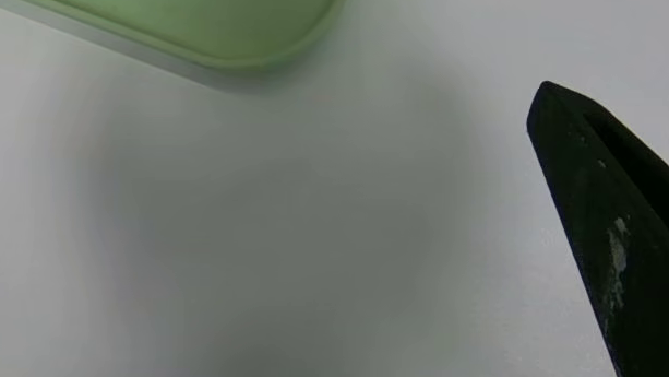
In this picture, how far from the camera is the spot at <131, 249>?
Approximately 220 mm

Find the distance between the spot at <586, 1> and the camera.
Approximately 225 mm

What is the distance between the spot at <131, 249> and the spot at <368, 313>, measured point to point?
Approximately 75 mm

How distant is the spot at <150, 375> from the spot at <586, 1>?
Approximately 173 mm

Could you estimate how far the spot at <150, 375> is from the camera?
Approximately 216 mm

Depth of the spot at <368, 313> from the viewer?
Approximately 216 mm

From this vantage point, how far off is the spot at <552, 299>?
Approximately 215 mm

